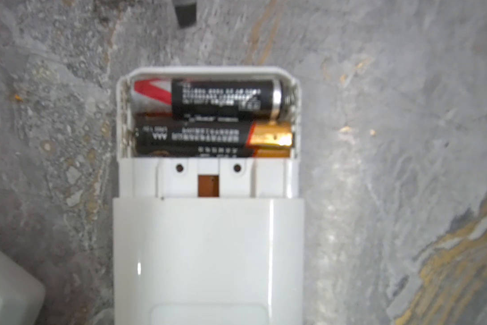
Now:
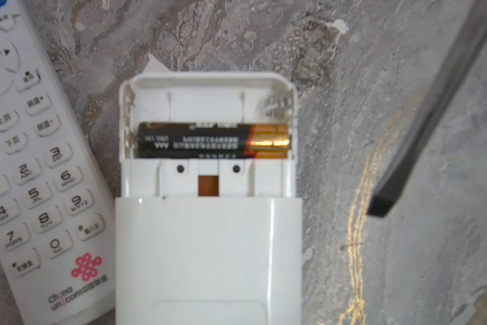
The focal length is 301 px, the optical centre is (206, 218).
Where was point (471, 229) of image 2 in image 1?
[401, 165]
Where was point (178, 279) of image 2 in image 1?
moved
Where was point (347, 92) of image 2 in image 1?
[183, 2]
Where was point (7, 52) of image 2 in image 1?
out of view
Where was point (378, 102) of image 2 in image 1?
[232, 4]
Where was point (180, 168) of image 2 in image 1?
moved
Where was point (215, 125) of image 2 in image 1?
moved
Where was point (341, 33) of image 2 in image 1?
out of view
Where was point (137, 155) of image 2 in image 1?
moved
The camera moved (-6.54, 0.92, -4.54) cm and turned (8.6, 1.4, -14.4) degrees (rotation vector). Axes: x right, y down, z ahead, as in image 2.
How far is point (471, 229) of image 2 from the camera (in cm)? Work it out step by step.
Match in image 1: (401, 165)
Lens distortion: small
Without the rotation = (401, 165) rotated by (-8.6, -1.4, 14.4) degrees = (392, 259)
Parallax in x = 392 - 471 = -79 px
Pixels from centre = 392 - 206 = 186 px
Depth = (focal length * move right - pixels from centre * move ahead) / parallax = (301 * (-6.54) - 186 * (-4.54)) / (-79) = (-1968.54 - (-844.44)) / (-79) = -1124.1 / (-79) = 14.2 cm
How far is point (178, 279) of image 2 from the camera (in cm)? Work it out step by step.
Match in image 1: it moved, so can't triangulate
Estimated depth ~ 8.1 cm
